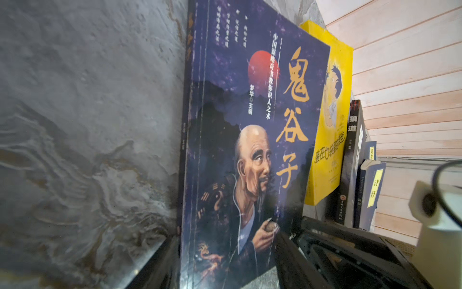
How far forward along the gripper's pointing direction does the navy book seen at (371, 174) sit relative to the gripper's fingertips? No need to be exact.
About 22 cm, forward only.
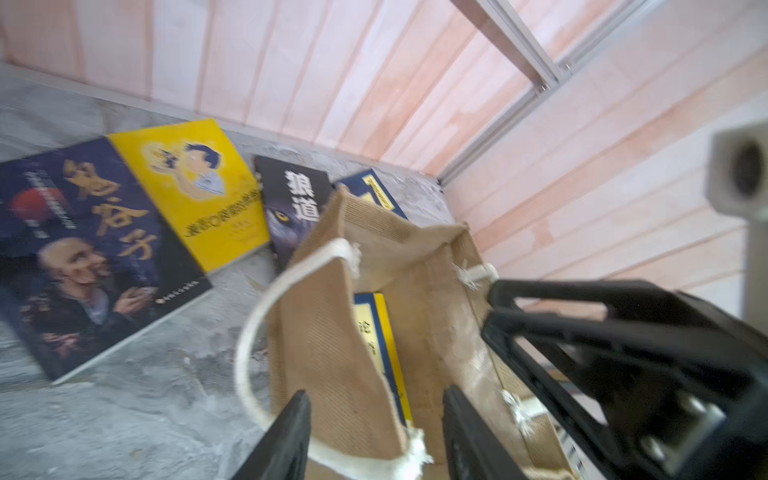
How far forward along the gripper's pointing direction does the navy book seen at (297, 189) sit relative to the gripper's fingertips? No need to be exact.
About 39 cm, forward only.
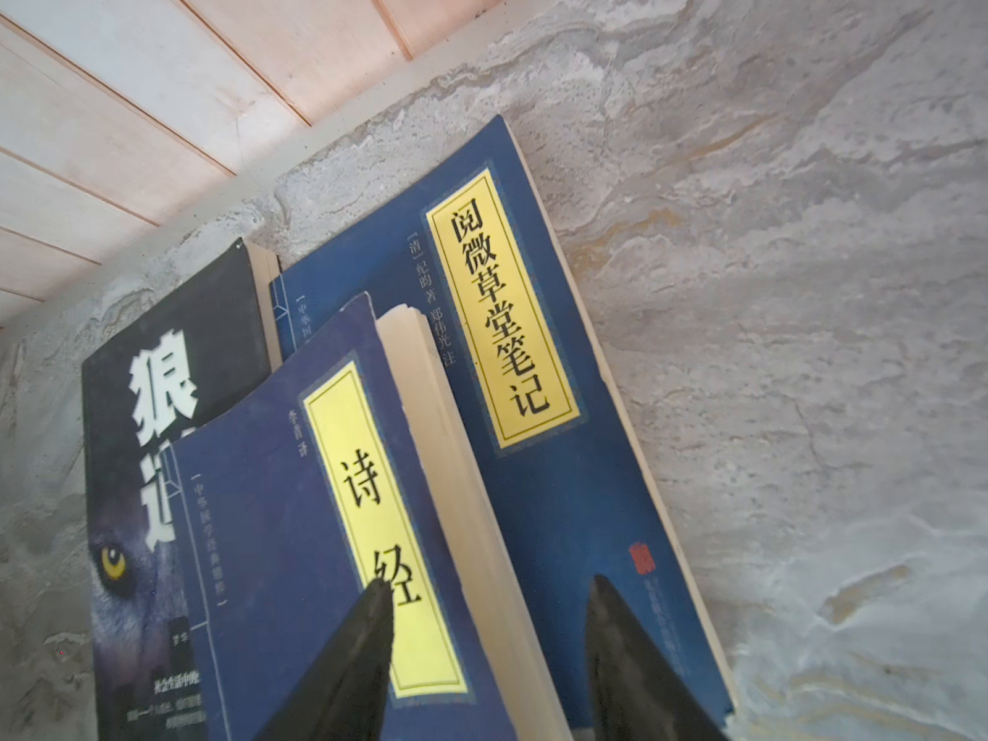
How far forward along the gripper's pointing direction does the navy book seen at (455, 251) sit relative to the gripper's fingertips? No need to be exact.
About 10 cm, forward only.
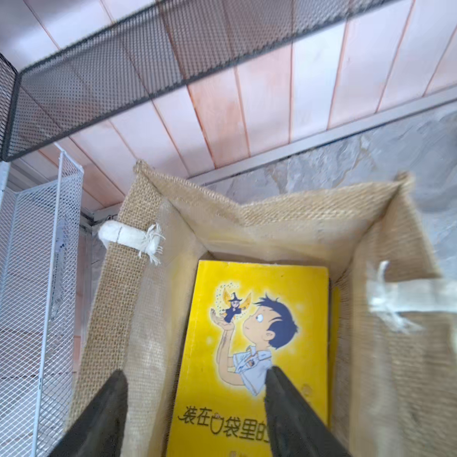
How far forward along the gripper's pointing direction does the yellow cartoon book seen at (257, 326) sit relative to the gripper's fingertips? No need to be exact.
About 13 cm, forward only.
